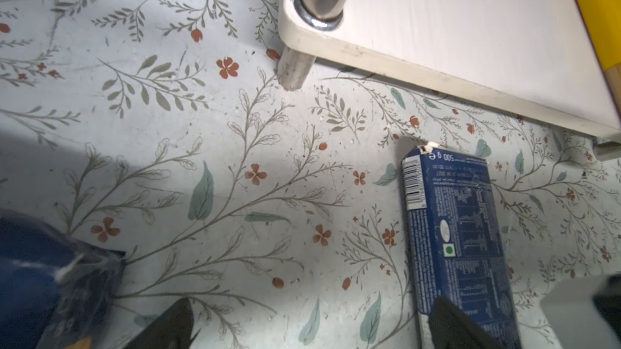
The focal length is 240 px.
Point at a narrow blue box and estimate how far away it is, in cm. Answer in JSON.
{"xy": [458, 258], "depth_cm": 17.0}
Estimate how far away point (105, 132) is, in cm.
14.3
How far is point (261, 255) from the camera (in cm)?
15.6
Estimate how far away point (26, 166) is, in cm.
12.7
